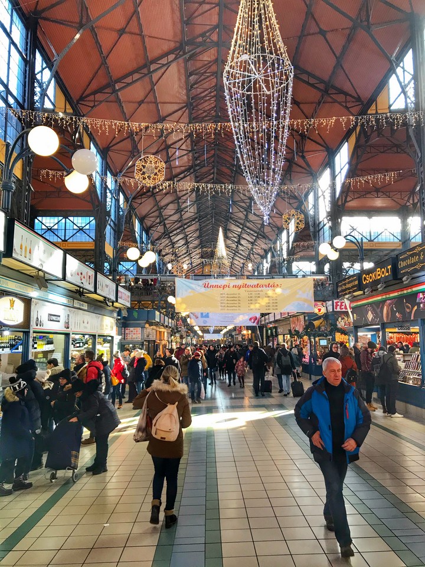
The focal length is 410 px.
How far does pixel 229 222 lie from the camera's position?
36.0m

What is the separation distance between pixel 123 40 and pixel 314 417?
13.8m

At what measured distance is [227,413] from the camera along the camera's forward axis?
33.2ft

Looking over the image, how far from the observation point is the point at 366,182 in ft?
71.9

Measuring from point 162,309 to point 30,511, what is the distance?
71.8ft

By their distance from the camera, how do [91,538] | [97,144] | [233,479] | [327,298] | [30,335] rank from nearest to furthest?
[91,538]
[233,479]
[30,335]
[97,144]
[327,298]

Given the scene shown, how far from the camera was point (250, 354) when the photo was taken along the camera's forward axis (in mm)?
16750

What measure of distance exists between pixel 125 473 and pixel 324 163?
65.6 ft

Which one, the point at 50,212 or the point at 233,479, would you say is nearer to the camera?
the point at 233,479

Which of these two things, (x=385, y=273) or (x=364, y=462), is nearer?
(x=364, y=462)

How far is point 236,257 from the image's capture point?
45.5 m

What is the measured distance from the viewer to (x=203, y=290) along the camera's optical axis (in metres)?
10.7

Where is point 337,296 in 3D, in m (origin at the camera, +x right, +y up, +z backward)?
(5.05, -0.54, -16.73)

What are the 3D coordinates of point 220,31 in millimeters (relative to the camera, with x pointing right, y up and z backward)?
(275, 8692, -14281)

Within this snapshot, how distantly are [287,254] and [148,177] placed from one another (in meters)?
18.3

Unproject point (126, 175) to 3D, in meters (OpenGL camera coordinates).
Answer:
(-4.34, 5.45, -20.92)

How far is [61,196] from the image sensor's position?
1978cm

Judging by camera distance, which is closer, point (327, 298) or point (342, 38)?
point (342, 38)

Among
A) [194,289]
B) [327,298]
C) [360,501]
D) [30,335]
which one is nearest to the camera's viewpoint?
[360,501]

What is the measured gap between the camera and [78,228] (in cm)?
2123

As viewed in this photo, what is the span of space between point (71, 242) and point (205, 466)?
1737 centimetres

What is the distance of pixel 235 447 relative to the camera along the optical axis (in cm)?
690

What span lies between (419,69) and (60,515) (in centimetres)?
1412
